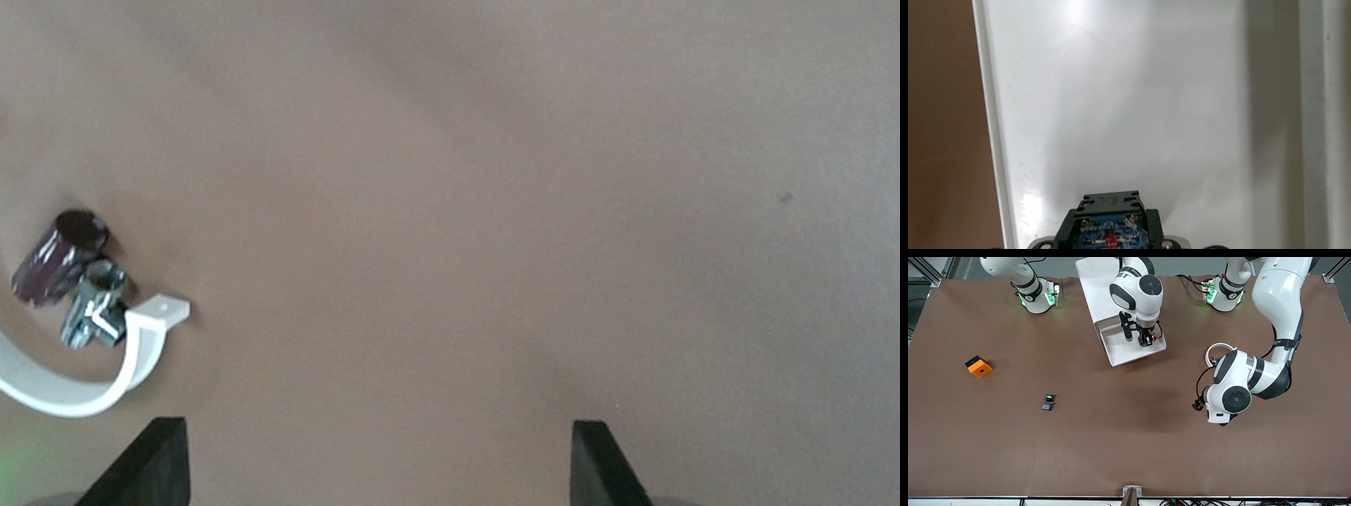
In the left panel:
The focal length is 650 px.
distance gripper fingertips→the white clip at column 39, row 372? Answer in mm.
358mm
